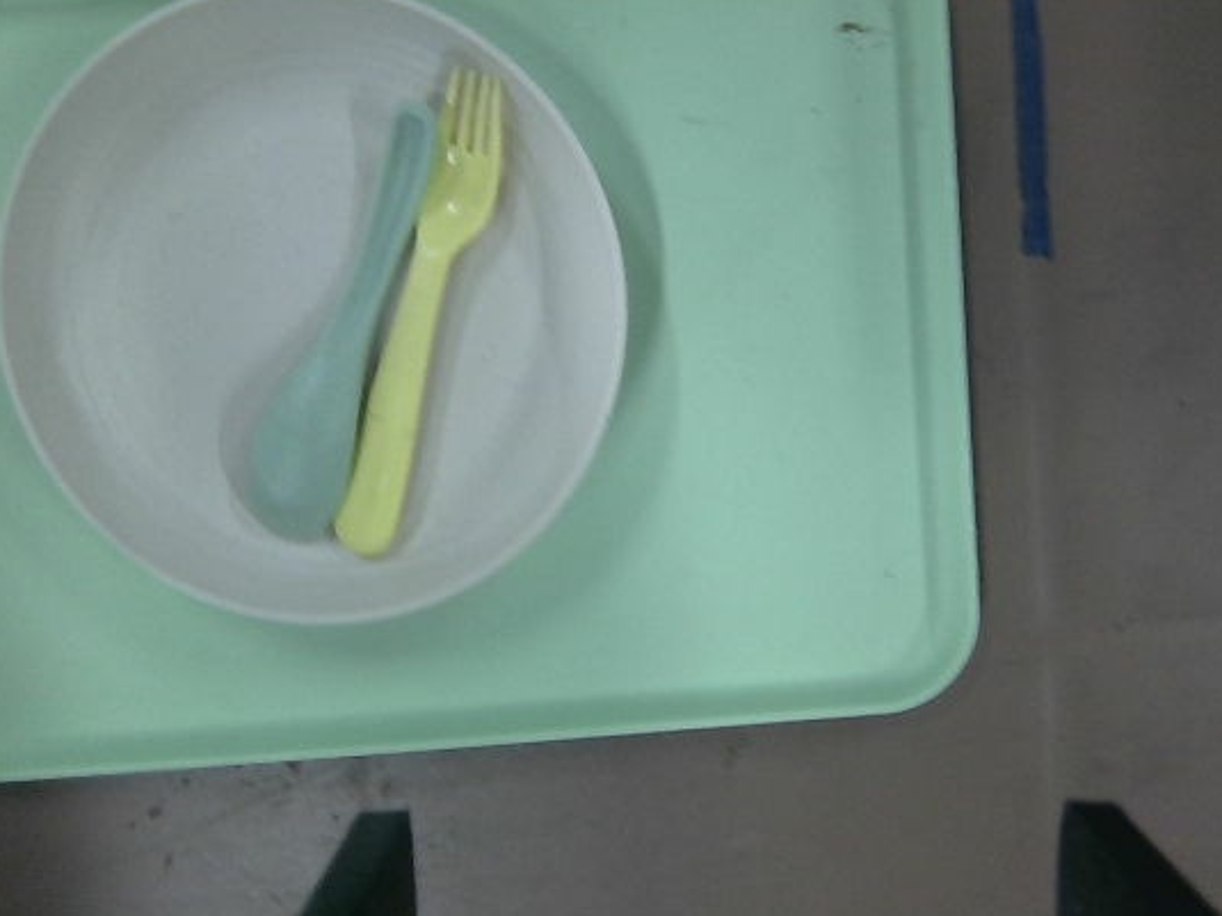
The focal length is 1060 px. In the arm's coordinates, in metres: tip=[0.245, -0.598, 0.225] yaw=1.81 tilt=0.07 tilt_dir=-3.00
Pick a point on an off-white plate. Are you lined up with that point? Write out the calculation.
Off-white plate: at (186, 211)
Spot straight below the gripper: (684, 590)
Offset right in the image ≈ -0.162 m
Offset up in the image ≈ 0.133 m
Image right, in the arm's axes = (cos(yaw), sin(yaw)) = (cos(1.81), sin(1.81)) = (-0.237, 0.972)
Image up, in the arm's axes = (-sin(yaw), cos(yaw)) = (-0.972, -0.237)
Move = offset right × image right + offset up × image up = -0.162 × (-0.237, 0.972) + 0.133 × (-0.972, -0.237) = (-0.091, -0.189) m
Target = tip + move = (0.245, -0.598) + (-0.091, -0.189) = (0.154, -0.787) m
Length of the move = √((-0.091)² + (-0.189)²) = 0.210 m
Lined up (within 0.02 m)? 0.210 ≥ 0.02, so no
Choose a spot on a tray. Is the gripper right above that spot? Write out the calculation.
Tray: at (761, 558)
Spot straight below the gripper: (684, 590)
Offset right in the image ≈ 0.027 m
Offset up in the image ≈ 0.011 m
Image right, in the arm's axes = (cos(yaw), sin(yaw)) = (cos(1.81), sin(1.81)) = (-0.237, 0.972)
Image up, in the arm's axes = (-sin(yaw), cos(yaw)) = (-0.972, -0.237)
Move = offset right × image right + offset up × image up = 0.027 × (-0.237, 0.972) + 0.011 × (-0.972, -0.237) = (-0.017, 0.024) m
Target = tip + move = (0.245, -0.598) + (-0.017, 0.024) = (0.228, -0.574) m
Length of the move = √((-0.017)² + 0.024²) = 0.029 m
Lined up (within 0.02 m)? 0.029 ≥ 0.02, so no
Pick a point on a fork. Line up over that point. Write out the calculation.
Fork: at (460, 197)
Spot straight below the gripper: (684, 590)
Offset right in the image ≈ -0.069 m
Offset up in the image ≈ 0.134 m
Image right, in the arm's axes = (cos(yaw), sin(yaw)) = (cos(1.81), sin(1.81)) = (-0.237, 0.972)
Image up, in the arm's axes = (-sin(yaw), cos(yaw)) = (-0.972, -0.237)
Move = offset right × image right + offset up × image up = -0.069 × (-0.237, 0.972) + 0.134 × (-0.972, -0.237) = (-0.114, -0.099) m
Target = tip + move = (0.245, -0.598) + (-0.114, -0.099) = (0.131, -0.697) m
Length of the move = √((-0.114)² + (-0.099)²) = 0.151 m
Lined up before the move (within 0.02 m)? 0.151 ≥ 0.02, so no
